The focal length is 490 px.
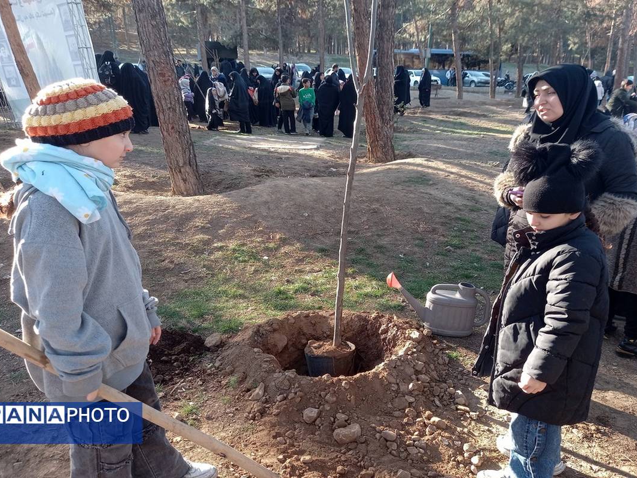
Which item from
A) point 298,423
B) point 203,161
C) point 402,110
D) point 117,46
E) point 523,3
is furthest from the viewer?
point 117,46

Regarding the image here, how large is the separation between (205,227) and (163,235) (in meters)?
0.42

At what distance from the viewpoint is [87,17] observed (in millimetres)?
29575

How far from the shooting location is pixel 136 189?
23.5 ft

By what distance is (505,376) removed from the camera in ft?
6.35

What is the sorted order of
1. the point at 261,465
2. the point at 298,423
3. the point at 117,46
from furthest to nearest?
the point at 117,46 → the point at 298,423 → the point at 261,465

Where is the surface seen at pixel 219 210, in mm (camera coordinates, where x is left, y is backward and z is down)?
(1090, -5481, -311)

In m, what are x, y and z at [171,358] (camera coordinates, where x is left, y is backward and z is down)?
(0.95, -3.23, 0.78)

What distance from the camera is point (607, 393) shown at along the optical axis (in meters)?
2.85

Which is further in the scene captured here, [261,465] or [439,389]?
[439,389]

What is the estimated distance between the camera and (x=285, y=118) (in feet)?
44.1

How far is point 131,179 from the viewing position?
7.62 m

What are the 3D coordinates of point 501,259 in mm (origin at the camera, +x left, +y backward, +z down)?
(-1829, -4873, 203)

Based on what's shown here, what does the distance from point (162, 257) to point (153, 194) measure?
8.79 ft

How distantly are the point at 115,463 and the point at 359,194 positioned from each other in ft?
15.8

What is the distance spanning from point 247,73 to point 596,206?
49.9ft

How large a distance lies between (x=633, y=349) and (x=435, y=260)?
6.23 ft

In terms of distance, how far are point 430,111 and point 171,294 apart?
1769cm

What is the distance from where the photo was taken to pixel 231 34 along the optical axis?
116 feet

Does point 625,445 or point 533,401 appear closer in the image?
point 533,401

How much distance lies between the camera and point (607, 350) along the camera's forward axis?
131 inches

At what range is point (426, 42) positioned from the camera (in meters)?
43.4

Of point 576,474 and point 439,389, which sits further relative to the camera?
point 439,389
